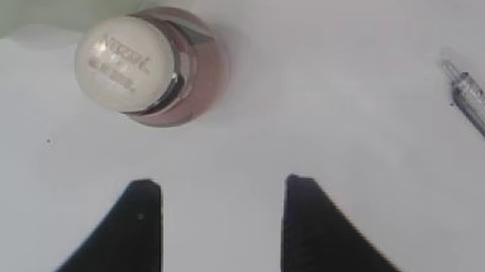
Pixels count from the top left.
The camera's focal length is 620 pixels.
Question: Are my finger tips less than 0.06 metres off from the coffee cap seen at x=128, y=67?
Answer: no

